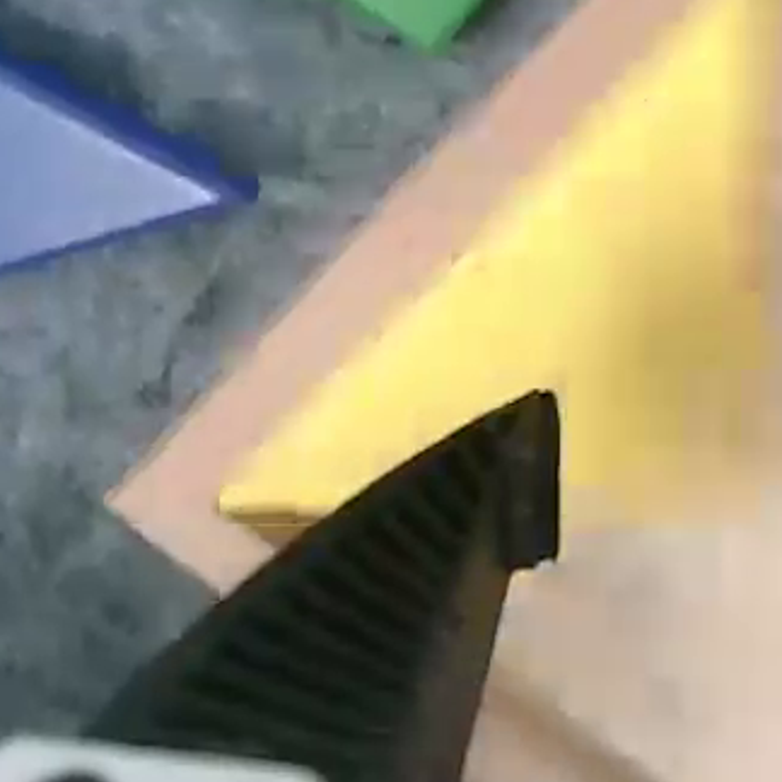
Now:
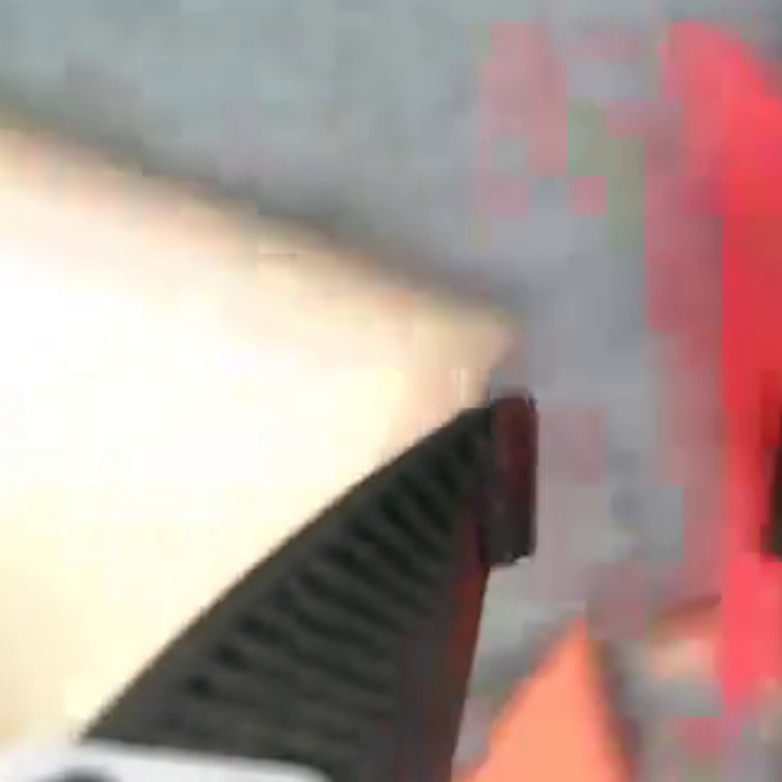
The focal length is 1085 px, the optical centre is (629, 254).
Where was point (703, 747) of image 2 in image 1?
out of view
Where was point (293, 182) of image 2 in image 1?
out of view
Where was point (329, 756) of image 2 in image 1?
on the gripper
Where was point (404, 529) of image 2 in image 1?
on the gripper
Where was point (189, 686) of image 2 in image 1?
on the gripper
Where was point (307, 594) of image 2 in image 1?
on the gripper
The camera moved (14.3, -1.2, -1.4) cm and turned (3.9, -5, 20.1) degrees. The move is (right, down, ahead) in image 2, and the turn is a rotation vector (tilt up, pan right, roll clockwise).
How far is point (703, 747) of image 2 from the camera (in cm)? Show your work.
In image 1: out of view, so can't triangulate
Estimated depth ≈ 17.1 cm
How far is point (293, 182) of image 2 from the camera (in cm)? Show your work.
In image 1: out of view, so can't triangulate
Estimated depth ≈ 14.7 cm
